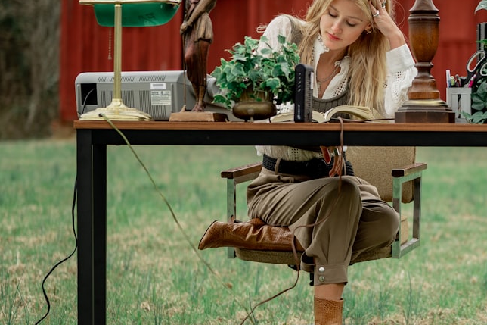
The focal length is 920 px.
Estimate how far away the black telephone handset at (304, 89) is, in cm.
272.7
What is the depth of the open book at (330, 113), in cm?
286.9
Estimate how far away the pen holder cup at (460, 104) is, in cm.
287.5
